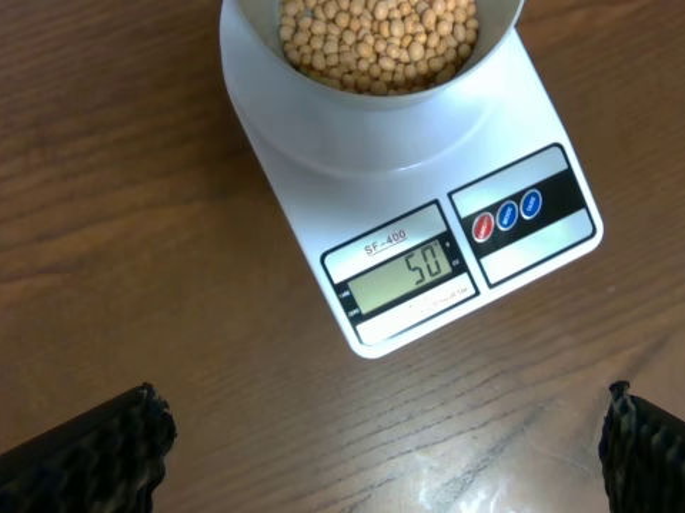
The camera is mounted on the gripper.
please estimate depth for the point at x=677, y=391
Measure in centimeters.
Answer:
24.7 centimeters
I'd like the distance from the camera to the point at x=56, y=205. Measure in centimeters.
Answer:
26.5 centimeters
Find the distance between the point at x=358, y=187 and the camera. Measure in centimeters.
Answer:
23.5 centimeters
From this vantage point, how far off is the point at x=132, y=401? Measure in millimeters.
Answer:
92 millimeters
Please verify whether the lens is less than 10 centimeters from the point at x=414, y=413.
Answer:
no
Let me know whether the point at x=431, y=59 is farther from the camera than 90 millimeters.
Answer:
yes
